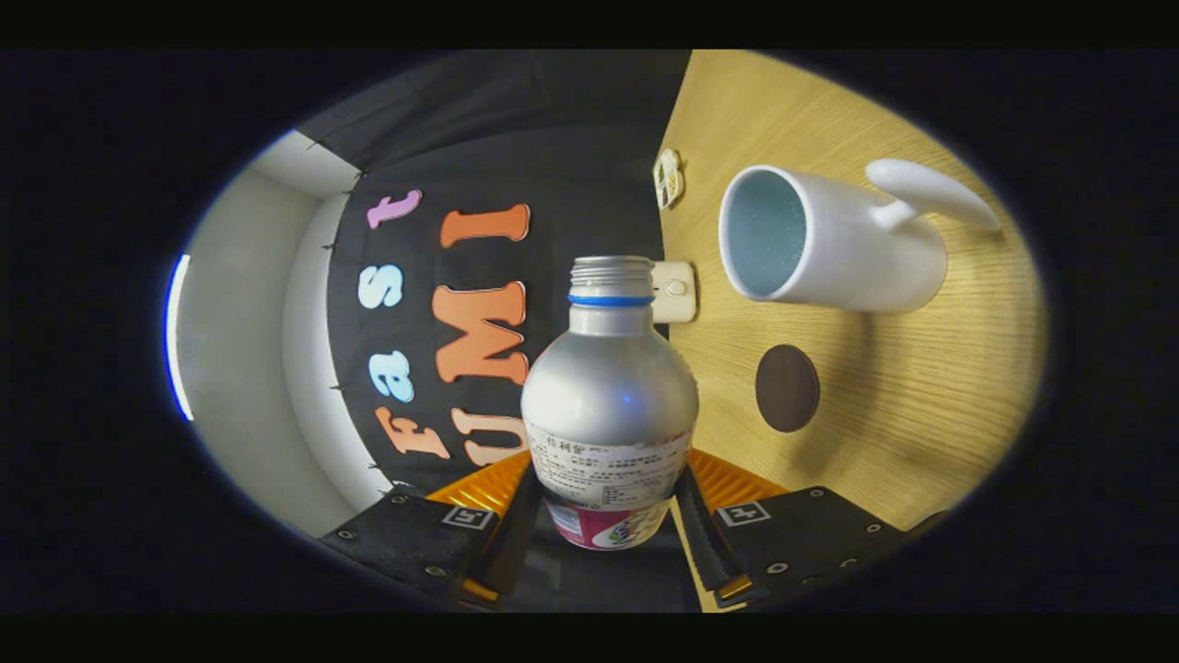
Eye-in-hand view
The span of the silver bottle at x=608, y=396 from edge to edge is 6.0 cm.
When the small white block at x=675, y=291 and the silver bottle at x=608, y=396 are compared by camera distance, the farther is the small white block.
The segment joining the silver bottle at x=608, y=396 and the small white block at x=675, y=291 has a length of 38.0 cm.
